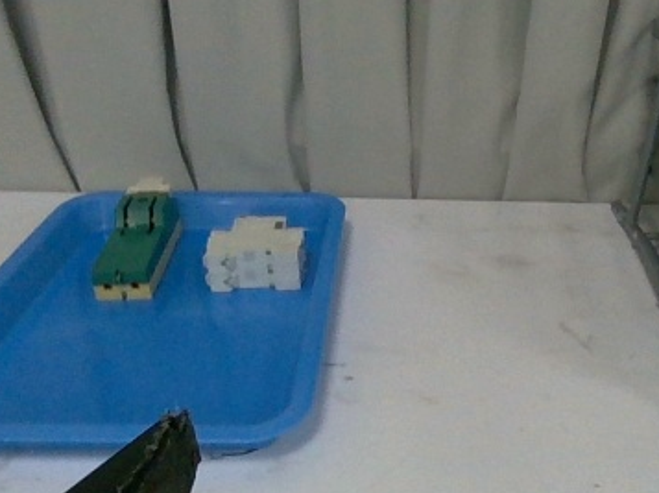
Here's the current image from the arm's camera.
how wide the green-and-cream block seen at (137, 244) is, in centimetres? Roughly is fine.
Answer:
Something like 5 centimetres.
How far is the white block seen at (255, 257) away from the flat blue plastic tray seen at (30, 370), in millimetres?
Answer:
Around 182 millimetres.
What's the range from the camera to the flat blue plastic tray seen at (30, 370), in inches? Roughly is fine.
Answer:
Estimated at 21 inches.
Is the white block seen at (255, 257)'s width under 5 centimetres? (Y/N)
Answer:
N
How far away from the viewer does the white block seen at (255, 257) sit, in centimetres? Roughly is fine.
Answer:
It's 60 centimetres away.
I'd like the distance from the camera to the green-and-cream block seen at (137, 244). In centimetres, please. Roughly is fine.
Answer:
I'd estimate 61 centimetres.
